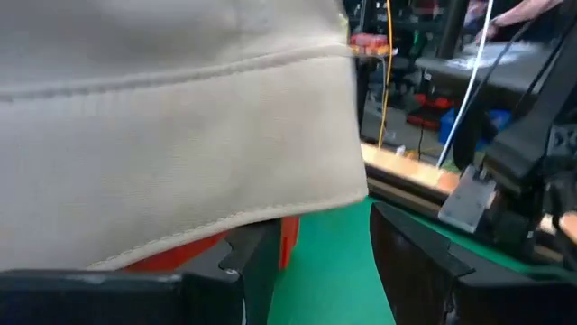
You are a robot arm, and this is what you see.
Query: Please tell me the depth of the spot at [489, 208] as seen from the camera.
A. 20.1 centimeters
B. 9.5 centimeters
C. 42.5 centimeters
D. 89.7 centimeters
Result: C
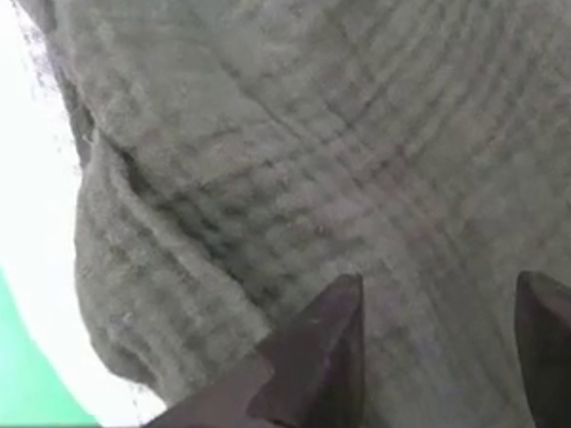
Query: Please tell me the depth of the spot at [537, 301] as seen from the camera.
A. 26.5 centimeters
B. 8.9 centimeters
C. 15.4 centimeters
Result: B
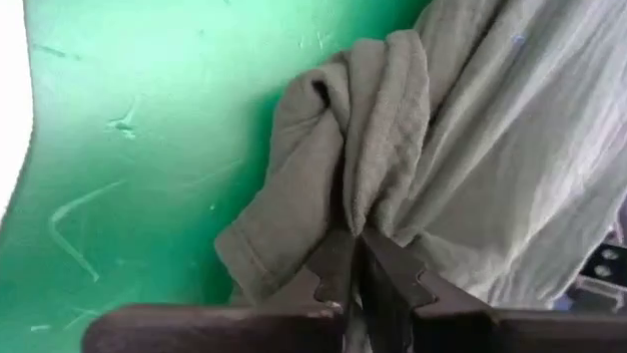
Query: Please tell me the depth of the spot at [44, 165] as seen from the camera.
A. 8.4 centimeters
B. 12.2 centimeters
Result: A
